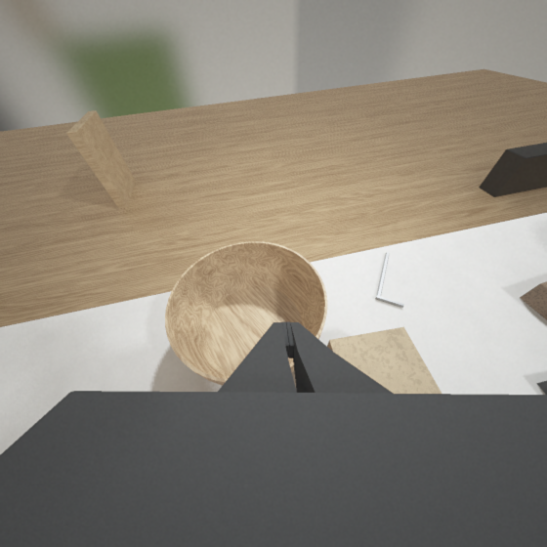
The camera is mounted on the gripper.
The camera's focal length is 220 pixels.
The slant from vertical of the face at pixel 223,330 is 90°.
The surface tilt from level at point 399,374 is 0°.
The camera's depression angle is 51°.
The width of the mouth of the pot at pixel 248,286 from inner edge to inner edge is 6in.
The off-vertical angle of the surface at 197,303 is 21°.
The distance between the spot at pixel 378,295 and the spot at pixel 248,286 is 6in.
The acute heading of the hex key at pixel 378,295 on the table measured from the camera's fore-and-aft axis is 29°.
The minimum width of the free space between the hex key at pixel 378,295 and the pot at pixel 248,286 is 3in.
